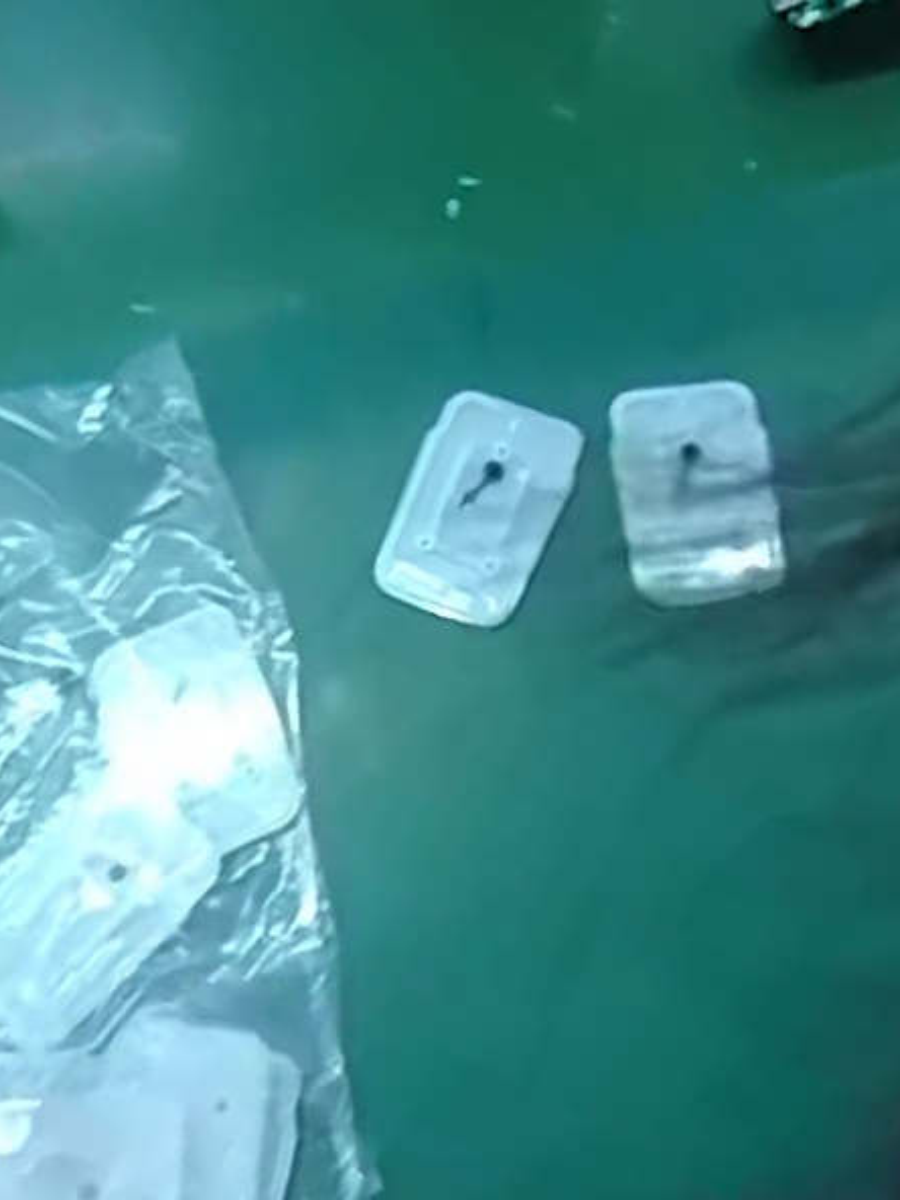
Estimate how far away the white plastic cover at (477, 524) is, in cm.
37.6
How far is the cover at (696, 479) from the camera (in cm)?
37.2
